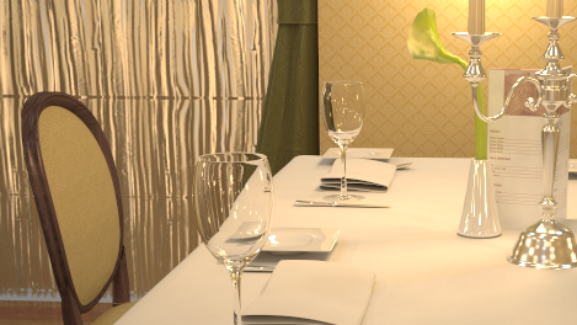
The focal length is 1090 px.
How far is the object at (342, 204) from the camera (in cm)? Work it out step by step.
Endpoints: (294, 203), (388, 205)
True size ≈ 17.9 cm
Size in pixels = √((388 - 294)² + (205 - 203)²) = 94 px
Depth = focal length × true size / size in pixels = 1090 × 17.9 / 94 = 207.6 cm
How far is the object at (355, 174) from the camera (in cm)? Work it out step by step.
Endpoints: (320, 177), (392, 180)
True size ≈ 15.6 cm
Size in pixels = √((392 - 320)² + (180 - 177)²) = 72 px
Depth = focal length × true size / size in pixels = 1090 × 15.6 / 72 = 236.2 cm
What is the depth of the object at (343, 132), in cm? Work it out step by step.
Endpoints: (343, 81), (343, 204)
True size ≈ 24.3 cm
Size in pixels = 204 - 81 = 123 px
Depth = focal length × true size / size in pixels = 1090 × 24.3 / 123 = 215.3 cm
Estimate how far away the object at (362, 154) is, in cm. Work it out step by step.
Endpoints: (323, 153), (392, 154)
True size ≈ 16.6 cm
Size in pixels = √((392 - 323)² + (154 - 153)²) = 69 px
Depth = focal length × true size / size in pixels = 1090 × 16.6 / 69 = 262.2 cm
